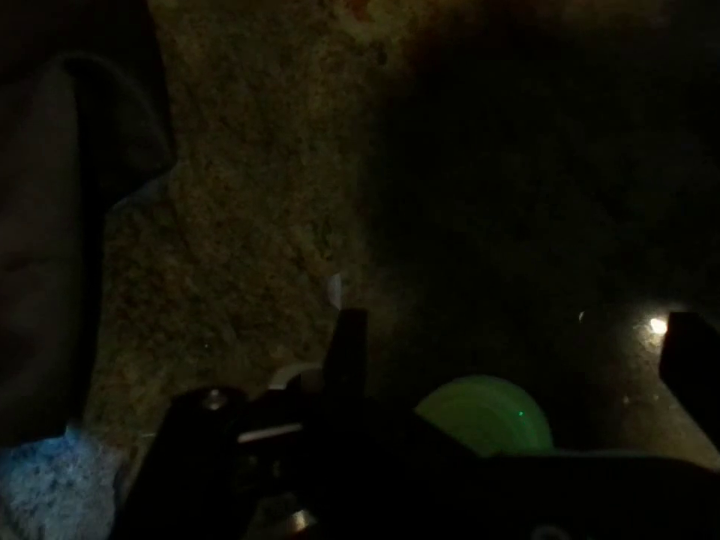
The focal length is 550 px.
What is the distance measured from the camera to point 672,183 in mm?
304

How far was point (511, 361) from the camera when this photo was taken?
0.303m

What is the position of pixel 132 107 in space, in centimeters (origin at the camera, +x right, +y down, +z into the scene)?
(-14.9, -10.7, 37.9)

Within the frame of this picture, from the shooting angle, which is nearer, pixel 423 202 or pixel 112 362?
pixel 423 202

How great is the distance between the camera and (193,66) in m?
0.420

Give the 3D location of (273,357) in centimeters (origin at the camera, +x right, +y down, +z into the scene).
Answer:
(-5.2, 5.4, 34.3)

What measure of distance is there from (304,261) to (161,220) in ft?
0.360

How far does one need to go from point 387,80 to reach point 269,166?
9.9cm

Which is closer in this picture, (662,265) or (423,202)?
(662,265)

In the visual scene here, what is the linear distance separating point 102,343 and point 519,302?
0.269 meters

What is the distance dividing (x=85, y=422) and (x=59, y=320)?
0.069 meters

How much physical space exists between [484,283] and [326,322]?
99 millimetres

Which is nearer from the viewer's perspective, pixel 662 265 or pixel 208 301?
pixel 662 265

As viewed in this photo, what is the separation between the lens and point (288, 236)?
362 mm

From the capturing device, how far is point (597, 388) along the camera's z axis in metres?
0.287

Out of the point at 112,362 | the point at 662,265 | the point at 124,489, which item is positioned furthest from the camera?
the point at 112,362

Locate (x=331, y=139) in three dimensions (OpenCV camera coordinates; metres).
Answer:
(-0.019, -0.087, 0.373)

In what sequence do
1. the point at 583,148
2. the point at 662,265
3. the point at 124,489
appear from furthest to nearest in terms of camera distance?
the point at 124,489
the point at 583,148
the point at 662,265

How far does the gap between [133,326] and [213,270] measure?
0.209 feet

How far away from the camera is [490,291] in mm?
317

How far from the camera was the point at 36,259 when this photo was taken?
34.8 cm

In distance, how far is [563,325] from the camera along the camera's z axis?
30.0cm

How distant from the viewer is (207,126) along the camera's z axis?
402mm
